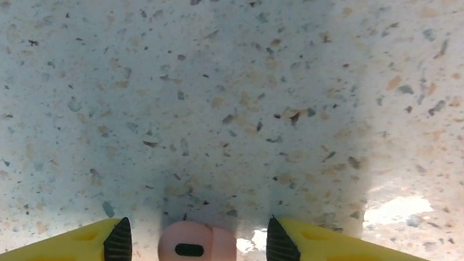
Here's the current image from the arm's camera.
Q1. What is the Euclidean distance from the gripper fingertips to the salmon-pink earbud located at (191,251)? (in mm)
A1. 8

